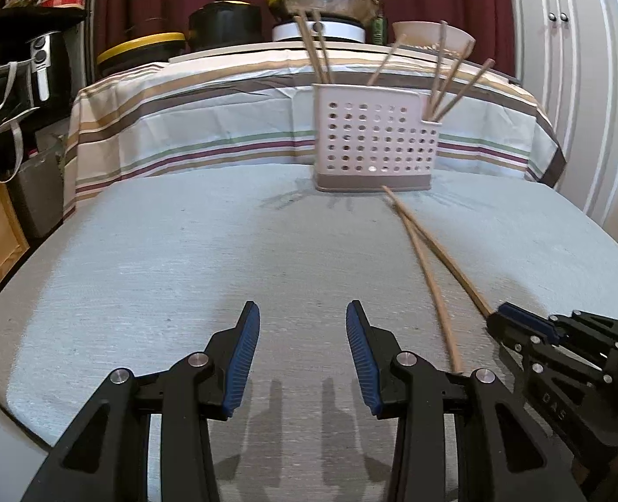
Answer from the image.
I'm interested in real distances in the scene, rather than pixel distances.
### How far does the point at column 481, row 281 sit from the point at column 253, row 229?
0.239 meters

### The point at column 481, row 281 vs the point at column 231, row 97, which is nearer the lens?
The point at column 481, row 281

### how far away is the point at column 258, row 86 from the camera in this shot
0.462 meters

### Which is more close to camera, the point at column 414, row 289 or the point at column 118, row 350?
The point at column 118, row 350

### Please determine how far apart the point at column 250, row 442 and the point at column 258, row 86 are.
0.558 meters

### Say how far the point at column 118, row 350 is from the point at column 231, row 97.
0.505 meters

### Say which is more distant from the camera: the point at column 250, row 442 or the point at column 253, row 229.
The point at column 253, row 229

